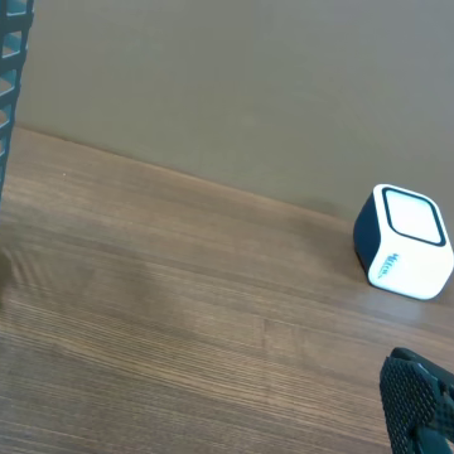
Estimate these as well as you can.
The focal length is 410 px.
The gap from the gripper tips to the white barcode scanner near (404,250) is around 44.3 cm.
